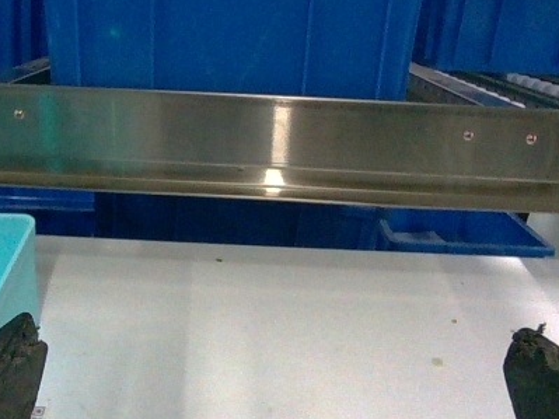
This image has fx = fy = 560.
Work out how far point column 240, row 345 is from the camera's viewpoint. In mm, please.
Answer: Approx. 494 millimetres
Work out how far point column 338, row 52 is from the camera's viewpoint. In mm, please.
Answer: Approx. 517 millimetres
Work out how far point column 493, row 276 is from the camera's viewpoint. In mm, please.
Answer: Approx. 636 millimetres
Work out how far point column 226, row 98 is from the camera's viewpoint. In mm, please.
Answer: Approx. 506 millimetres
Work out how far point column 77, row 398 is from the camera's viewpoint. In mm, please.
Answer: Approx. 418 millimetres
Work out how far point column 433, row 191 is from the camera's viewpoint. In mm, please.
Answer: Approx. 566 millimetres
